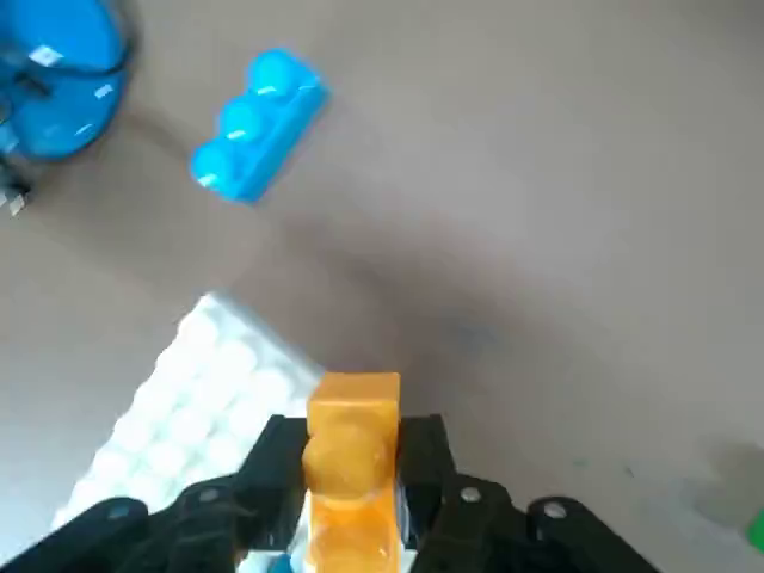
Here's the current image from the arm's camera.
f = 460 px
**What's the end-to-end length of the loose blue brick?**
around 9.7 cm

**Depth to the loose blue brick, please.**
around 27.6 cm

